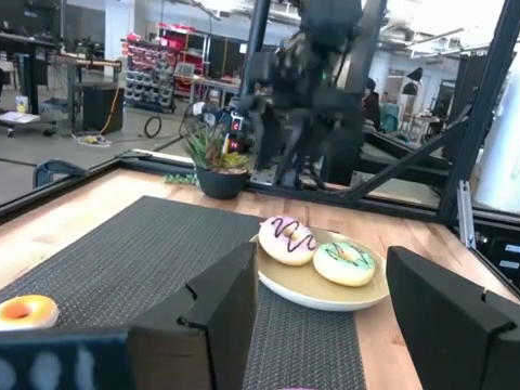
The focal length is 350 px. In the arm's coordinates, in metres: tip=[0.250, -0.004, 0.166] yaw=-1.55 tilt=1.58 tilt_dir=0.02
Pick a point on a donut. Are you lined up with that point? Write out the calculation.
Donut: at (28, 312)
Where the gripper would land, going straight down: below the picture
Error right in the picture ≈ -0.196 m
Error up in the picture ≈ 0.130 m
Picture right, in the arm's axes = (cos(yaw), sin(yaw)) = (cos(-1.55), sin(-1.55)) = (0.021, -1.000)
Picture up, in the arm's axes = (-sin(yaw), cos(yaw)) = (1.000, 0.021)
Move = error right × picture right + error up × picture up = -0.196 × (0.021, -1.000) + 0.130 × (1.000, 0.021) = (0.126, 0.199) m
New position = tip + move = (0.250, -0.004) + (0.126, 0.199) = (0.376, 0.195) m
Length of the move = √(0.126² + 0.199²) = 0.236 m
Lined up (within 0.02 m)? 0.236 ≥ 0.02, so no
